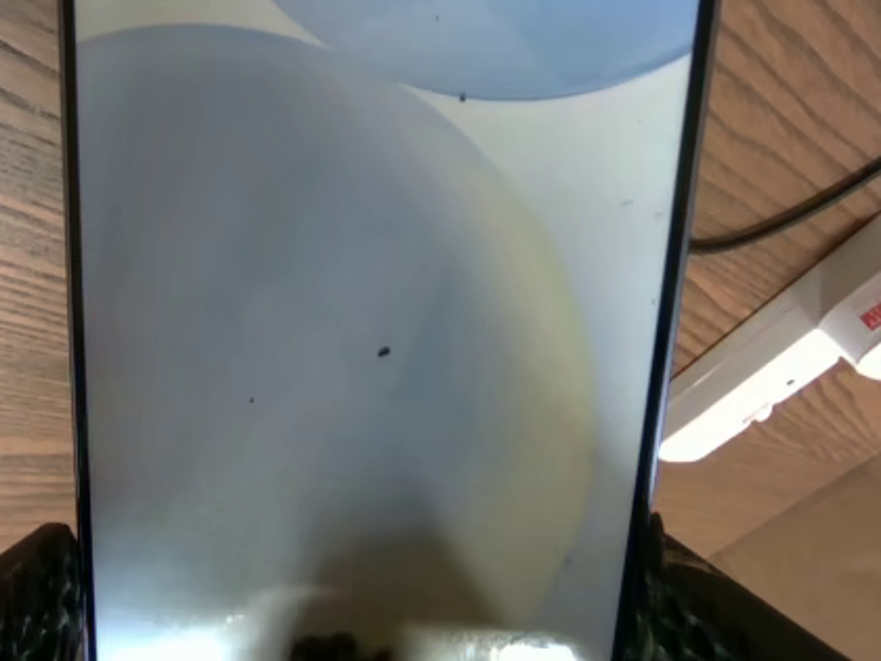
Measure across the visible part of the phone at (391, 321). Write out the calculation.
Real size ≈ 7.3 cm
Edge pixels: (72, 321), (674, 321)
Size in pixels = 674 − 72 = 602 px
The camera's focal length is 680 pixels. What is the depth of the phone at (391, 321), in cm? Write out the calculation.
Depth = focal length × real size / size in pixels = 680 × 7.3 / 602 = 8.2 cm
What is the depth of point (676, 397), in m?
0.356
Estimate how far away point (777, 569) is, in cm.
65.5
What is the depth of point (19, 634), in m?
0.075
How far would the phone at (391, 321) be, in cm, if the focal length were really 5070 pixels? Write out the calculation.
Depth = focal length × real size / size in pixels = 5070 × 7.3 / 602 = 61.5 cm
